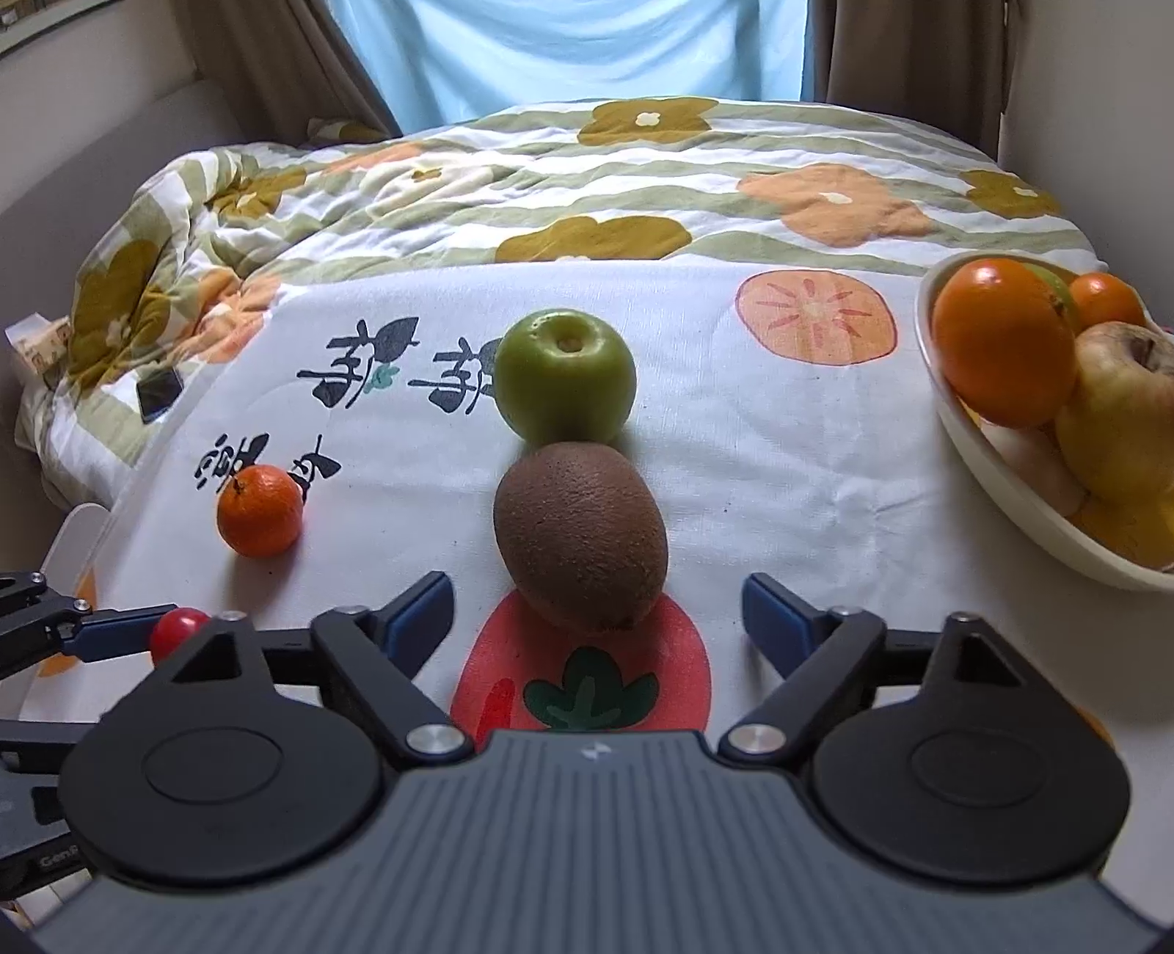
Query: How much jaw opening does the brown kiwi require in millimeters?
Result: ~48mm
